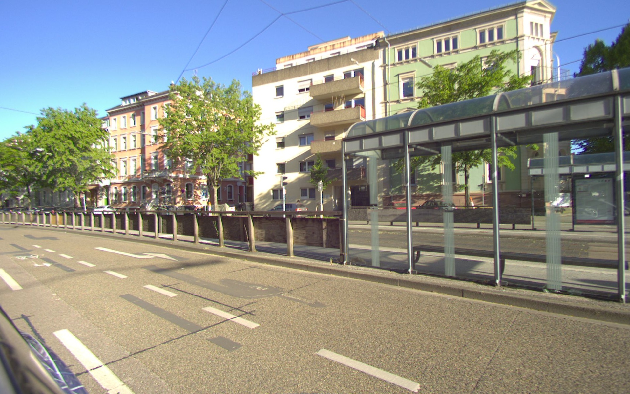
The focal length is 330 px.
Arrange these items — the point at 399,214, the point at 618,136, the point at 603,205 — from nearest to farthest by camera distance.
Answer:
the point at 618,136 → the point at 603,205 → the point at 399,214

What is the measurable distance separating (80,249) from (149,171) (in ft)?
118

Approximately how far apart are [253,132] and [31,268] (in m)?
29.8

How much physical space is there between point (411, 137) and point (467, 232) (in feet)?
32.2

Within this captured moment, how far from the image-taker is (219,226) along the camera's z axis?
956 cm

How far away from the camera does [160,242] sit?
11.2 m

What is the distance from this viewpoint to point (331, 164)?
35073 millimetres

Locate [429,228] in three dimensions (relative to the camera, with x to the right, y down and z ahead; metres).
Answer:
(5.63, 1.47, 15.40)

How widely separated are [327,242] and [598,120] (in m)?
5.08

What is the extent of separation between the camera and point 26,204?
63.0 metres

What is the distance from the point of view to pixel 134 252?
945 cm

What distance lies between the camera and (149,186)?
4485 cm

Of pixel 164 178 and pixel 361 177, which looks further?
pixel 164 178

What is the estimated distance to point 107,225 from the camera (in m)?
15.9

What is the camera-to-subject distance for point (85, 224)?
1784 cm

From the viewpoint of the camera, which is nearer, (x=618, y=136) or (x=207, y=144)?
(x=618, y=136)

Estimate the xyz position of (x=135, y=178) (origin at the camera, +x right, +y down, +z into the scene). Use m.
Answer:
(-25.39, -2.51, 47.49)

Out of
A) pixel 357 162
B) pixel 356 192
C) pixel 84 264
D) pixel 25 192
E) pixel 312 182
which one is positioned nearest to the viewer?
pixel 84 264

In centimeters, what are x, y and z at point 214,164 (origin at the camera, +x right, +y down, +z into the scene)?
(-942, -298, 3221)

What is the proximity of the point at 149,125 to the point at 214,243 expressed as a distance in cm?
4119

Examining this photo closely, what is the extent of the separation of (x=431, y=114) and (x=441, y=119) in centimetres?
137

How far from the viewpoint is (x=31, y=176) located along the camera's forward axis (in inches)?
1998

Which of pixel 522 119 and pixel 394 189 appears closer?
pixel 522 119
